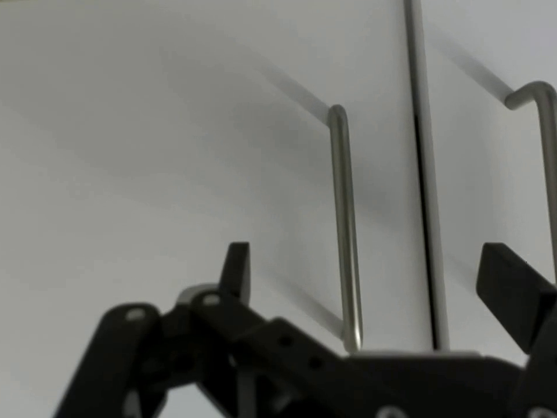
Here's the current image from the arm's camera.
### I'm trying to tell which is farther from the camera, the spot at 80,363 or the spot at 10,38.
the spot at 10,38

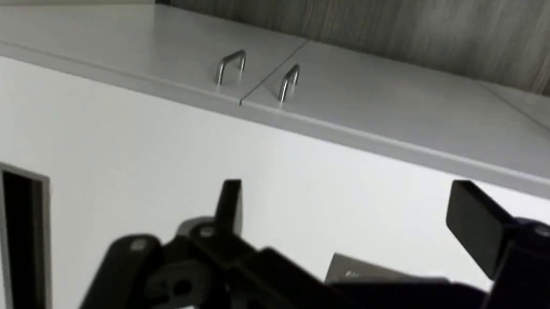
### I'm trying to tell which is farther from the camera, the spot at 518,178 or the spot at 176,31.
the spot at 176,31

